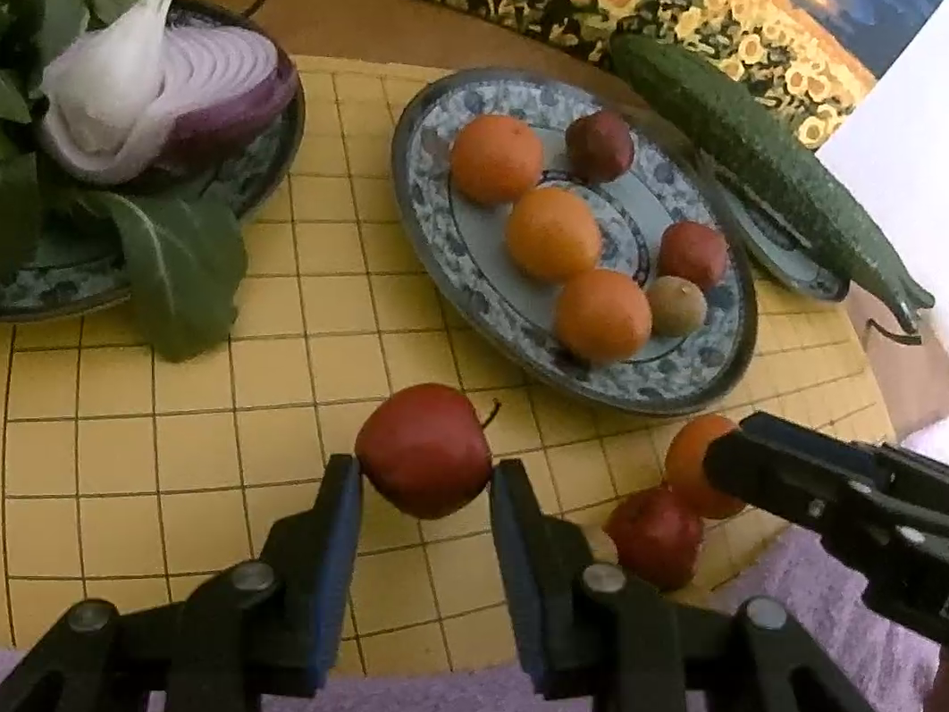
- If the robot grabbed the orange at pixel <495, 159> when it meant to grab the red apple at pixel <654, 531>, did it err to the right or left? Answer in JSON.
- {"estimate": "left"}
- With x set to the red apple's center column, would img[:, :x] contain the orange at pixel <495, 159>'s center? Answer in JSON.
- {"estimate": "yes"}
